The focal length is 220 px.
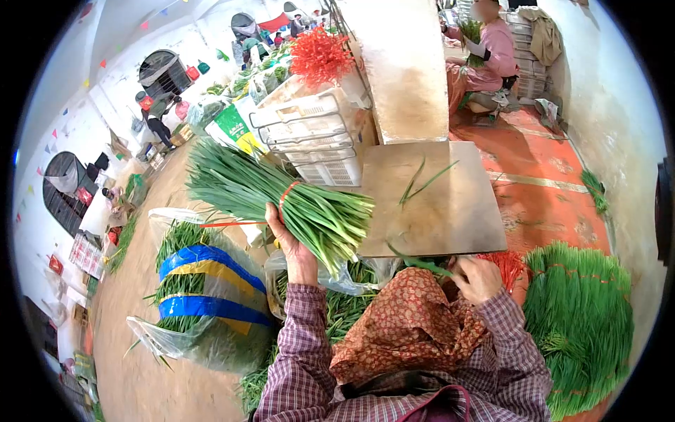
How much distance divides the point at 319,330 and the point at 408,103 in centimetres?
71.9

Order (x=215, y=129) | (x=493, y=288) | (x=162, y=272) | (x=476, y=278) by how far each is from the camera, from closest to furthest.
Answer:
(x=493, y=288), (x=476, y=278), (x=162, y=272), (x=215, y=129)

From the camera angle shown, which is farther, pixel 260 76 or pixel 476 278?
pixel 260 76

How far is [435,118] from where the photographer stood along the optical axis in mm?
667

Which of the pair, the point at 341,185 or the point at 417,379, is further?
the point at 341,185

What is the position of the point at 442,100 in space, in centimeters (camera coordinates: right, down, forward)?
(33.0, -37.5, 59.8)

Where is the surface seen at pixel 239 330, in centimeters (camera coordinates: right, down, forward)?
(-33.6, 38.3, 56.3)

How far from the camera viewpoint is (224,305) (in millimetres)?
540

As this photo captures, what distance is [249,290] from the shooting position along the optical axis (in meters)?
0.700

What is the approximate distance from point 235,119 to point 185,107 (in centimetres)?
422.8

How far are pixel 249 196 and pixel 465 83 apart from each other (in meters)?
1.391

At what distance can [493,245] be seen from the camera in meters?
0.474

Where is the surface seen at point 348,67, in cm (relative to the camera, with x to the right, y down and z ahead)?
(1.4, -44.4, 55.6)

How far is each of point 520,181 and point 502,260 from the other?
57.0 centimetres

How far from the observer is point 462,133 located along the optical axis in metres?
1.269

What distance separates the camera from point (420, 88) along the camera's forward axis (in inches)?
23.51

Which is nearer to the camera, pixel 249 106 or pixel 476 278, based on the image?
pixel 476 278

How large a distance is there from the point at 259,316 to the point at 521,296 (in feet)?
3.509

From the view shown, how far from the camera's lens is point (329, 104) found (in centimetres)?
78.3

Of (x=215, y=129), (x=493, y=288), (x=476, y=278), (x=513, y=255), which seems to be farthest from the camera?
(x=215, y=129)

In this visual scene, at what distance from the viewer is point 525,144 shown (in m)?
1.045

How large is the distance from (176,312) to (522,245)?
4.403ft

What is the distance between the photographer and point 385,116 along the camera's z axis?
734 millimetres
